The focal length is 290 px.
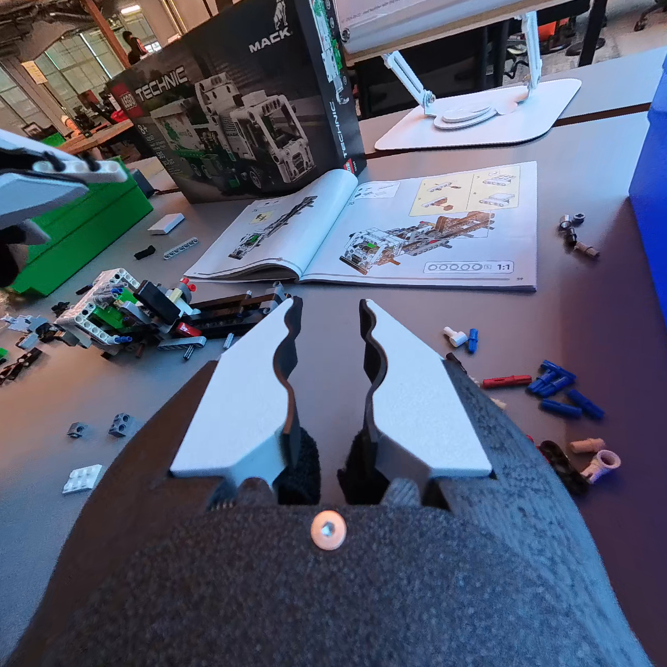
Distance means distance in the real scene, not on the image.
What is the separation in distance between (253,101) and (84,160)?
0.268 meters

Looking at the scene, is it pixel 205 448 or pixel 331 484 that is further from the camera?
pixel 331 484

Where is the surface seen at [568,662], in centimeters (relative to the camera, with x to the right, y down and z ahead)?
(3.0, 4.2, 3.7)

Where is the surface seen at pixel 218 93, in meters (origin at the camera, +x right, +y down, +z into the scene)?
(-0.142, -0.296, 0.355)

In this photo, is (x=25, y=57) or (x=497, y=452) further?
(x=25, y=57)

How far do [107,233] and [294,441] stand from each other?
0.665 meters

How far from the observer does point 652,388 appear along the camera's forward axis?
0.141m

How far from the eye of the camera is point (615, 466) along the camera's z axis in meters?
0.121

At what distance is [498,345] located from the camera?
18.0 centimetres

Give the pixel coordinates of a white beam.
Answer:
(98,169)

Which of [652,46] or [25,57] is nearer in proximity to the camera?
[652,46]

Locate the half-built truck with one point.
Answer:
(138, 315)

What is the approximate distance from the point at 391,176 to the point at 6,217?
0.353 m

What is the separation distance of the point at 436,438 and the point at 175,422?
65 millimetres

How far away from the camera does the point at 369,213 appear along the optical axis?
0.317m

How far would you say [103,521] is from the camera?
55mm

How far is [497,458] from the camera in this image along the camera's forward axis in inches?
2.56

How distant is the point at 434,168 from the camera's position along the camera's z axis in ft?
1.126

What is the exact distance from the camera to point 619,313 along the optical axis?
0.169 m
